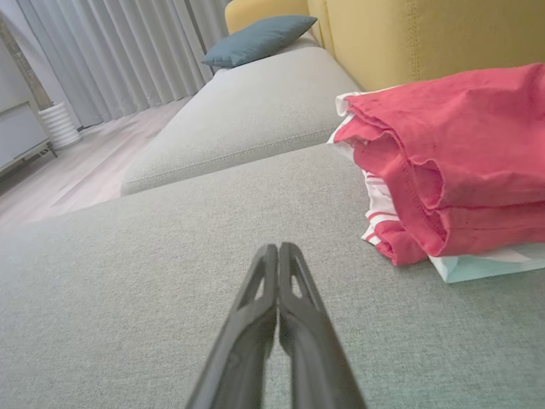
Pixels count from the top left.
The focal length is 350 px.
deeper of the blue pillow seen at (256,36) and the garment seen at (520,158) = the blue pillow
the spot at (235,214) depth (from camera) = 0.33 m
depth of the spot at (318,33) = 1.80 m
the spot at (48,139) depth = 3.04 m
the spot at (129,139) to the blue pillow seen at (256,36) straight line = 1.61 m
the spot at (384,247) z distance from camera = 0.22 m
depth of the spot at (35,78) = 3.24 m
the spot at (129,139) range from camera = 2.85 m
